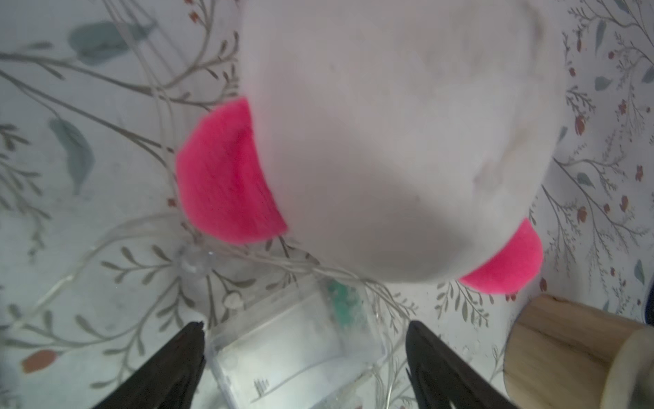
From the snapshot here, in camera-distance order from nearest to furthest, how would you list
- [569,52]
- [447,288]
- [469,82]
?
[469,82], [447,288], [569,52]

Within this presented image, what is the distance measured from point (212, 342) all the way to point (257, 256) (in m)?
0.041

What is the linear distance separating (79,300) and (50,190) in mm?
41

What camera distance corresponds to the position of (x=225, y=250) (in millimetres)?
104

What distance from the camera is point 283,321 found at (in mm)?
115

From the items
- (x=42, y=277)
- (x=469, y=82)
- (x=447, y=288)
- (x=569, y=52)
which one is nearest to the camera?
(x=469, y=82)

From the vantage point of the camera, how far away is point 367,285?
5.21 inches

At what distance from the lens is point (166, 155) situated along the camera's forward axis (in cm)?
9.3

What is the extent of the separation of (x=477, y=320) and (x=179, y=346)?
0.179m

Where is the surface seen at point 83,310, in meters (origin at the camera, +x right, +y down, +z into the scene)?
(-0.096, 0.039, 0.085)

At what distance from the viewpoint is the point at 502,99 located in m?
0.061

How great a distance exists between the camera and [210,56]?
97mm

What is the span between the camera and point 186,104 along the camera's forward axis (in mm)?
95

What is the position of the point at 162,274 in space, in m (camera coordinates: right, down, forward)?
(-0.070, 0.028, 0.095)

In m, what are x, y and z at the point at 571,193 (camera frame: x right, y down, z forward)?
(0.191, -0.008, 0.198)

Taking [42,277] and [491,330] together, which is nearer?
[42,277]

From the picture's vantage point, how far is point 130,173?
89mm

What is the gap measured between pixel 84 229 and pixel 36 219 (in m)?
0.015

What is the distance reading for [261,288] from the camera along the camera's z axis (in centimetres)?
11.0

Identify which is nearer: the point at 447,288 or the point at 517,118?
the point at 517,118

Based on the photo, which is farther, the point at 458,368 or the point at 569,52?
the point at 569,52

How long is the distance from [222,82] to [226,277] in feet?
0.270

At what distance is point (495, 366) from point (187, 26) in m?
0.264
